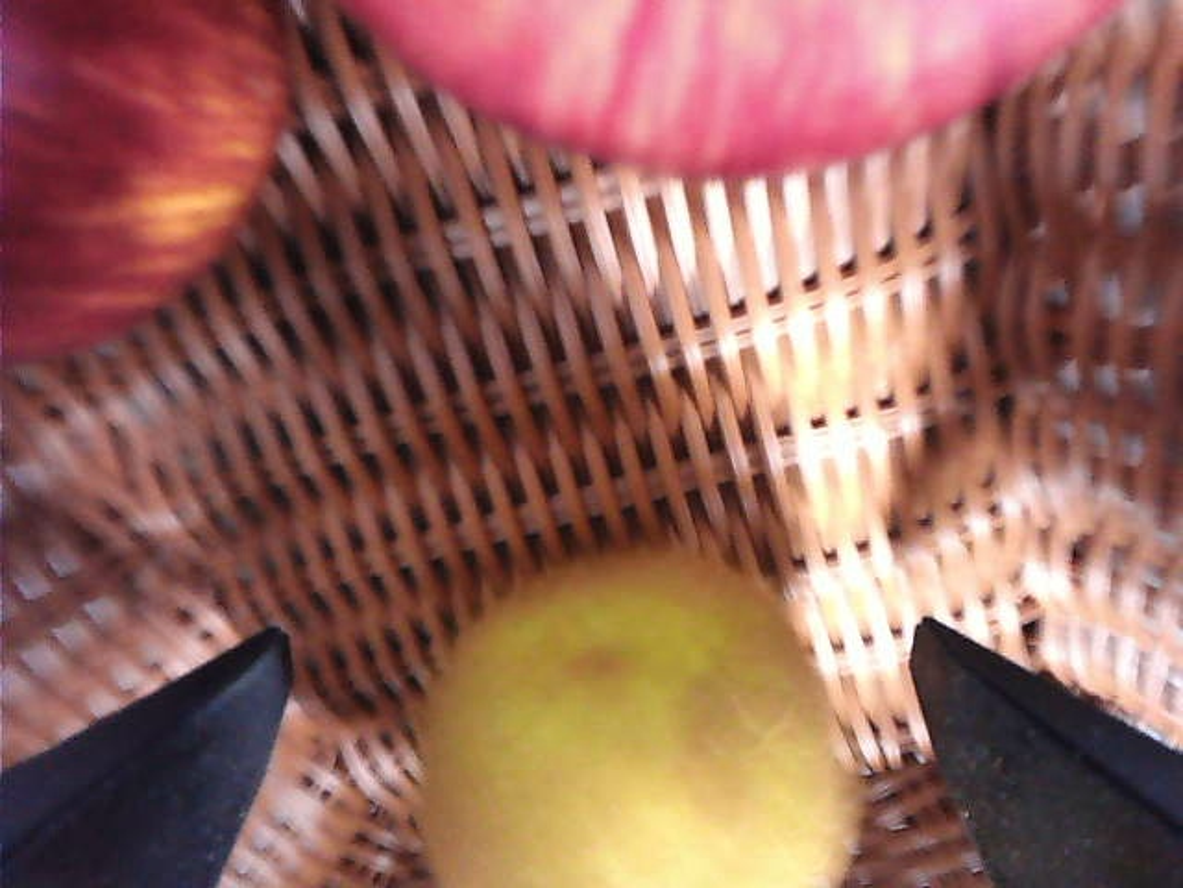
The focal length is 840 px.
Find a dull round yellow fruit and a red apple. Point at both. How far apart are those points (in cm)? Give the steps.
Dull round yellow fruit: pixel (638, 742), depth ≈ 9.4 cm
Red apple: pixel (740, 63), depth ≈ 4.8 cm
Gap across the image ≈ 5.5 cm
Depth gap = 9.4 − 4.8 = 4.6 cm
Straight-line distance = √(gap across the image² + depth gap²) = √(5.5² + 4.6²) = 7.2 cm
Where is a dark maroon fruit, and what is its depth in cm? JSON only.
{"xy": [111, 156], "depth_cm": 6.8}
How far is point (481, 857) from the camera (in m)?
0.103
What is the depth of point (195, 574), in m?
0.141
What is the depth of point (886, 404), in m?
0.127
